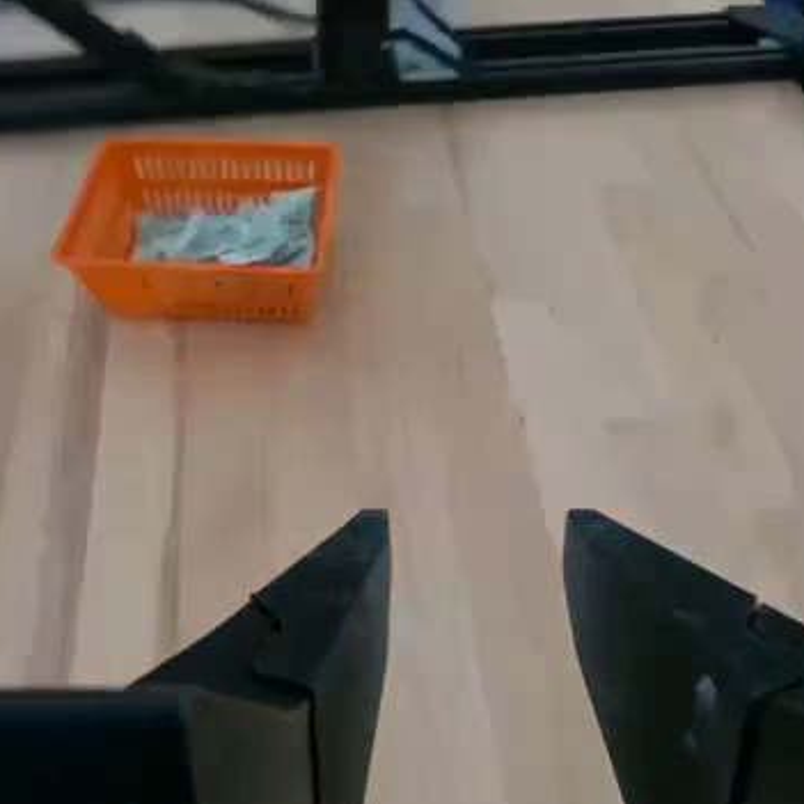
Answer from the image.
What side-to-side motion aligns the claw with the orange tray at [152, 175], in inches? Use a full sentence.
The lateral offset of the orange tray at [152, 175] from the gripper fingertips is 6.9 inches to the left.

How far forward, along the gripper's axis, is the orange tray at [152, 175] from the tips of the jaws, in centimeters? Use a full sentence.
Counting only the direction the gripper points, the orange tray at [152, 175] is ahead of the jaw tips by 40.7 centimeters.

